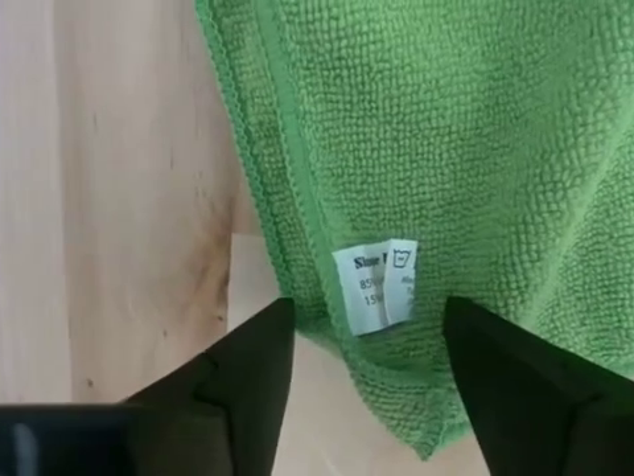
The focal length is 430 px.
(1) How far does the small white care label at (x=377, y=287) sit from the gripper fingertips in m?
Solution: 0.010 meters
